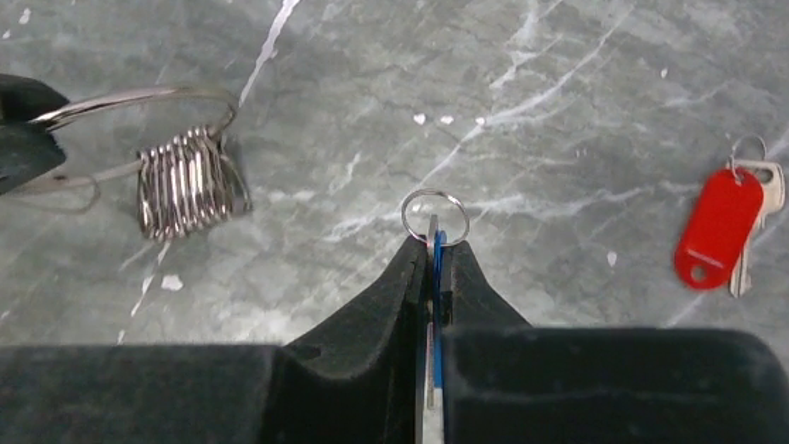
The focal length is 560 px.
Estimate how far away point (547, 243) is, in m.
0.22
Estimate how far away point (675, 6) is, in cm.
21.8
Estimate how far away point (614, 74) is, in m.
0.22
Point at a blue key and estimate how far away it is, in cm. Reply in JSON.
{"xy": [439, 270], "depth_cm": 11.7}
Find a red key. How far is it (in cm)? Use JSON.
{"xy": [720, 228], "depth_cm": 21.1}
